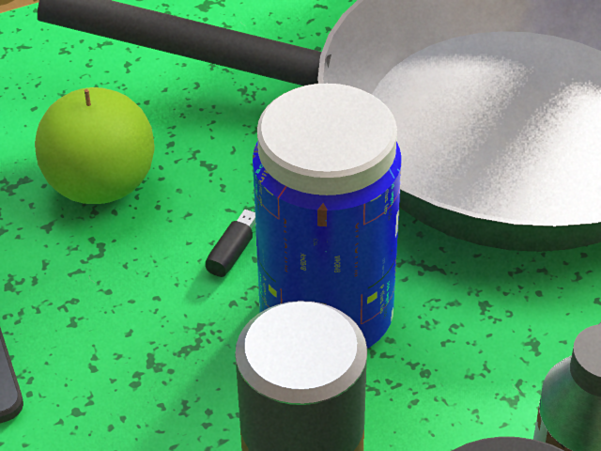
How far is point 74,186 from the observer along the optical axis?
0.801 metres

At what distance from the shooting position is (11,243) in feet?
2.666

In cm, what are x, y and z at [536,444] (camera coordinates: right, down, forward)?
(8.6, 8.0, 53.6)

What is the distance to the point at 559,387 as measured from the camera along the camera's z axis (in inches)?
25.02

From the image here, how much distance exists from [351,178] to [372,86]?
24.2cm

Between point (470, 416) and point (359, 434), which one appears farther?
point (470, 416)

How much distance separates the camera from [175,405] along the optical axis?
73.3cm

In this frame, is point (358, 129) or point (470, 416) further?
point (470, 416)

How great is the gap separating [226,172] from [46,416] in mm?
194

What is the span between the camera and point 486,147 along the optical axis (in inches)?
33.73

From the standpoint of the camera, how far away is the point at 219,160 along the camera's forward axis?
2.815ft

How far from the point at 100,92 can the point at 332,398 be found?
302 mm

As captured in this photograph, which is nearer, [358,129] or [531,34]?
[358,129]

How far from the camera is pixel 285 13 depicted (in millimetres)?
955

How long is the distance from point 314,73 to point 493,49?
0.135 m

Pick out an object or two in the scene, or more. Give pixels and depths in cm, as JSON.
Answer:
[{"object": "jar", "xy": [329, 203], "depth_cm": 66.8}]

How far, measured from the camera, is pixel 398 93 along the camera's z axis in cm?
89.2

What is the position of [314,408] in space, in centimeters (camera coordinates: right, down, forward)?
(0.5, 7.2, 57.4)
